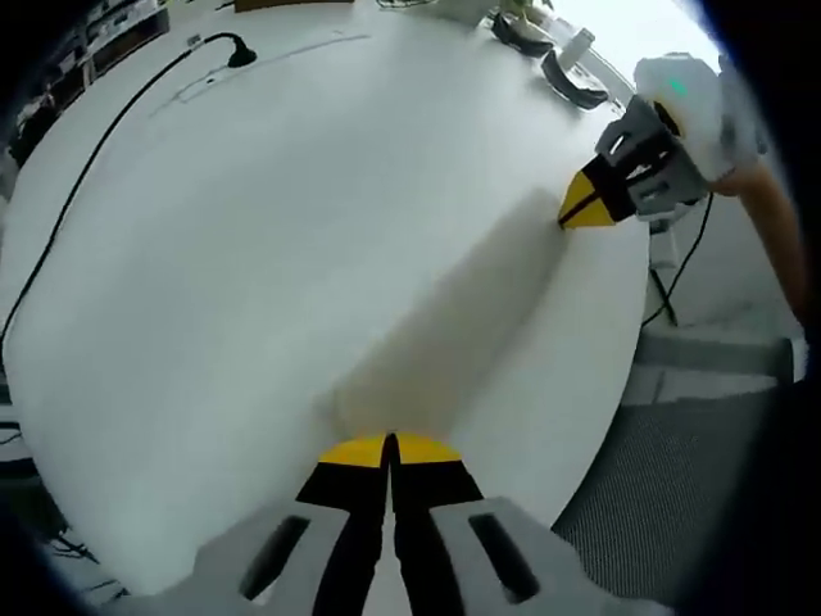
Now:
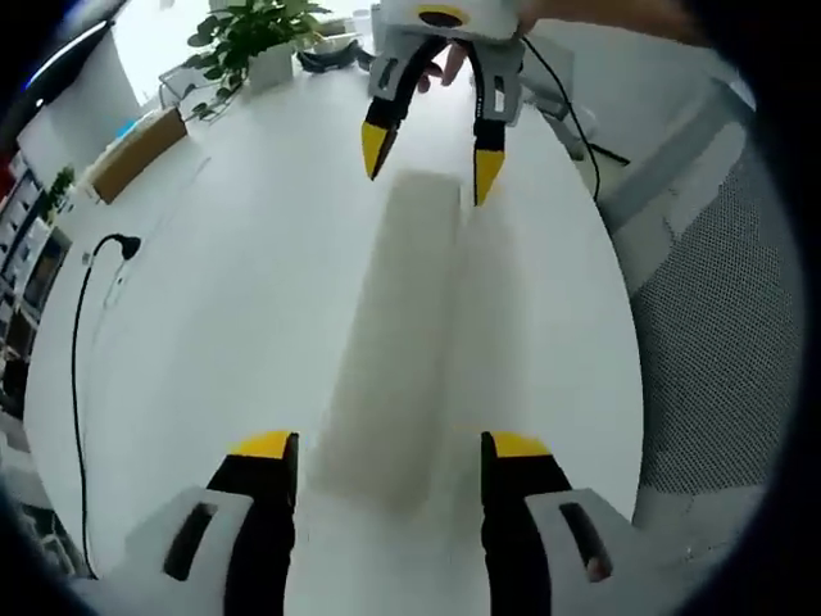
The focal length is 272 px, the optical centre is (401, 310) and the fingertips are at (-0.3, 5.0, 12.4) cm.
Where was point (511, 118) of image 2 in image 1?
[642, 213]
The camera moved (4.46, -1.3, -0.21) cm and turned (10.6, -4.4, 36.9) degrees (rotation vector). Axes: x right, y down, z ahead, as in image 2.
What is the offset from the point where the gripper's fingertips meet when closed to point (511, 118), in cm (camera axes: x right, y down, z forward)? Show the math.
Match in image 1: (642, 213)
Lens distortion: too large to triangulate
Depth by eye ≈ 13.8 cm
Right of the camera ≈ 7.4 cm
Down from the camera ≈ -12.9 cm
Offset = (right, down, depth) − fingertips = (7.4, -12.9, 13.8) − (-0.3, 5.0, 12.4) = (7.7, -17.9, 1.4) cm
Would the fingertips close on that exact spot? no
